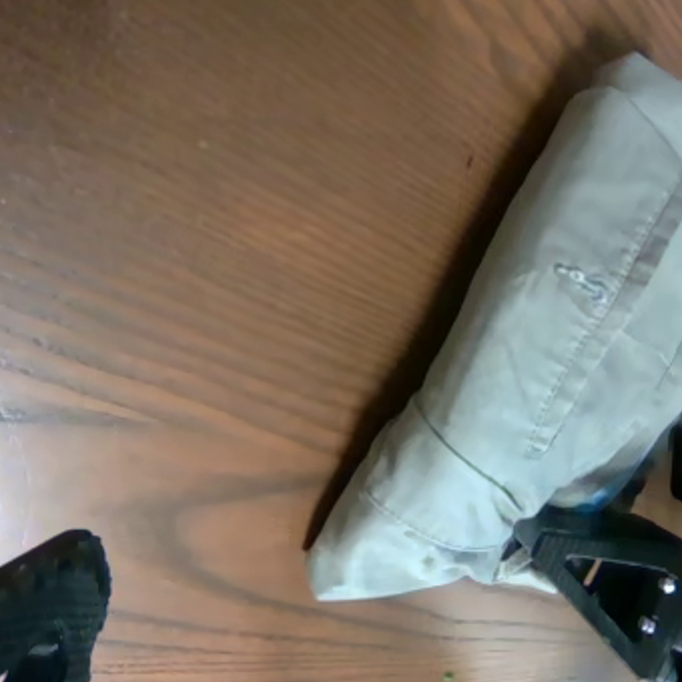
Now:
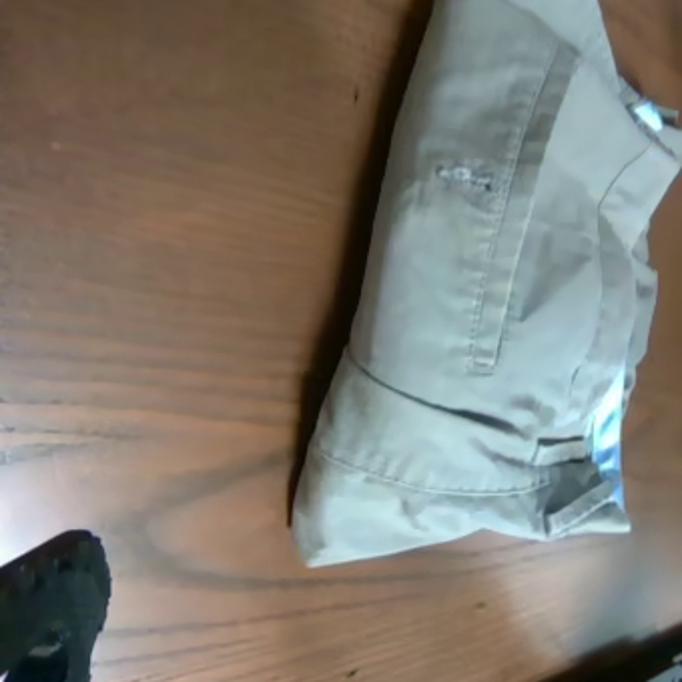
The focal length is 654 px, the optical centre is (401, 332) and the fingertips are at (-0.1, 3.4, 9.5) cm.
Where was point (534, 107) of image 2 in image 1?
[652, 227]
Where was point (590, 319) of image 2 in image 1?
[625, 429]
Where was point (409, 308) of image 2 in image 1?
[495, 384]
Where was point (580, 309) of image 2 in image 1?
[622, 419]
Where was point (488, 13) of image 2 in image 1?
[631, 126]
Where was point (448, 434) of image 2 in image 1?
[492, 507]
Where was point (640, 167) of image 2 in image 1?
out of view
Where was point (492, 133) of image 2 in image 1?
[611, 244]
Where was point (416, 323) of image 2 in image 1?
[497, 400]
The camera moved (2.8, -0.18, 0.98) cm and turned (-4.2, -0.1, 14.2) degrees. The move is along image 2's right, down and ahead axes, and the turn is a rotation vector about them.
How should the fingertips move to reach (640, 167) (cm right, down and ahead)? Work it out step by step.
Match in image 1: out of view, so can't triangulate
Depth ≈ 28.9 cm
Right of the camera = (x − centre x) × depth ÷ focal length = (640 − 401) × 28.9 ÷ 654 = 10.6 cm
Down from the camera = (y − centre y) × depth ÷ focal length = (167 − 332) × 28.9 ÷ 654 = -7.3 cm
From the fingertips = (right, down, depth) − fingertips = (10.6, -7.3, 28.9) − (-0.1, 3.4, 9.5) = (10.7, -10.7, 19.4) cm
If I closed now, would that point be between the fingertips? no
